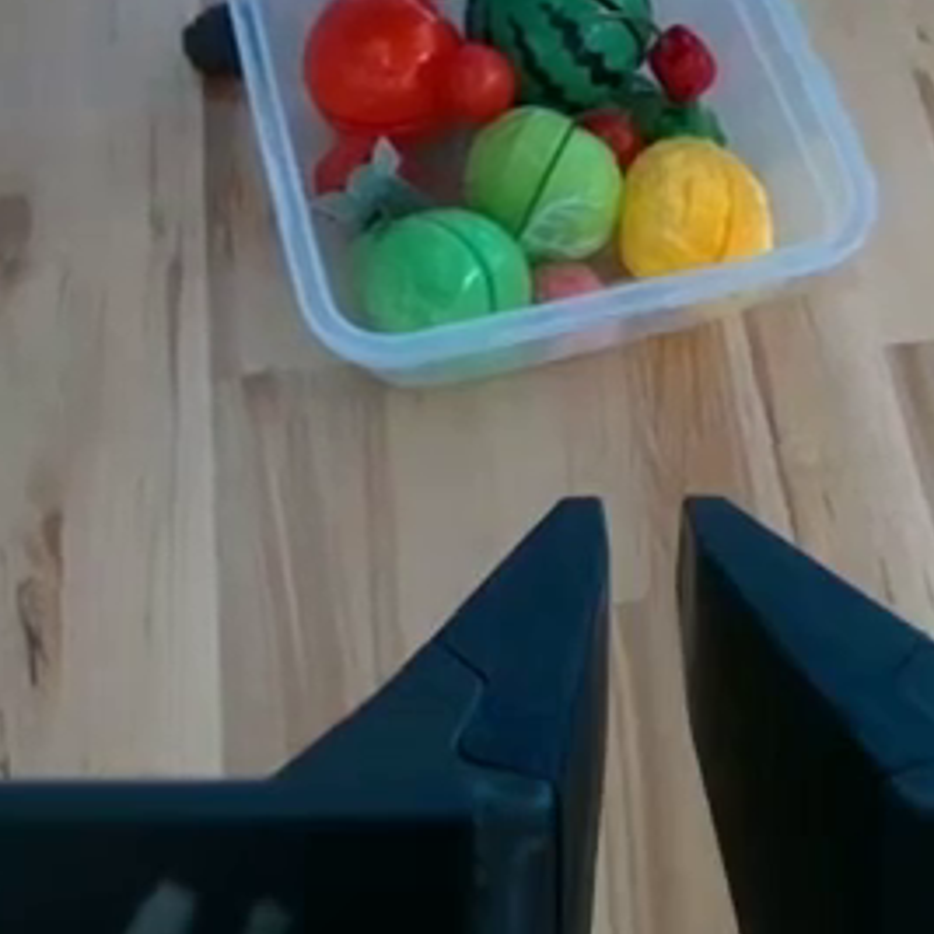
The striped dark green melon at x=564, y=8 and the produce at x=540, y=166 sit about 6cm from each other.
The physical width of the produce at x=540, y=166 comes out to 5cm.
